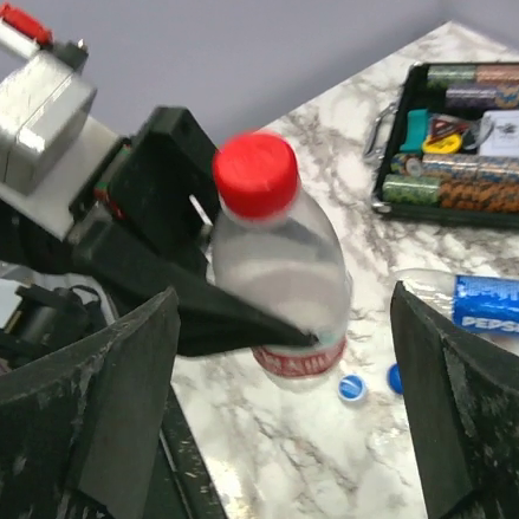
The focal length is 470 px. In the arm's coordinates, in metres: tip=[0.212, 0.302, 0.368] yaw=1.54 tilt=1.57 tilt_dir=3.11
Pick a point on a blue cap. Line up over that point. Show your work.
Blue cap: at (351, 389)
Where the gripper would land: (378, 508)
Gap right in the picture ≈ -0.013 m
Gap up in the picture ≈ 0.105 m
Picture right, in the arm's axes = (cos(yaw), sin(yaw)) = (cos(1.54), sin(1.54)) = (0.031, 1.000)
Picture up, in the arm's axes = (-sin(yaw), cos(yaw)) = (-1.000, 0.031)
Move = gap right × picture right + gap up × picture up = -0.013 × (0.031, 1.000) + 0.105 × (-1.000, 0.031) = (-0.105, -0.010) m
Goal = tip + move = (0.212, 0.302) + (-0.105, -0.010) = (0.107, 0.292) m
Length of the move = √((-0.105)² + (-0.010)²) = 0.105 m
Lined up to begin with (within 0.02 m)? 0.105 ≥ 0.02, so no
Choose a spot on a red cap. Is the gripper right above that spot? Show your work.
Red cap: at (257, 162)
Where the gripper would land: (378, 508)
Gap right in the picture ≈ -0.005 m
Gap up in the picture ≈ 0.047 m
Picture right, in the arm's axes = (cos(yaw), sin(yaw)) = (cos(1.54), sin(1.54)) = (0.031, 1.000)
Picture up, in the arm's axes = (-sin(yaw), cos(yaw)) = (-1.000, 0.031)
Move = gap right × picture right + gap up × picture up = -0.005 × (0.031, 1.000) + 0.047 × (-1.000, 0.031) = (-0.047, -0.004) m
Goal = tip + move = (0.212, 0.302) + (-0.047, -0.004) = (0.165, 0.298) m
Length of the move = √((-0.047)² + (-0.004)²) = 0.047 m
Lined up (within 0.02 m)? 0.047 ≥ 0.02, so no
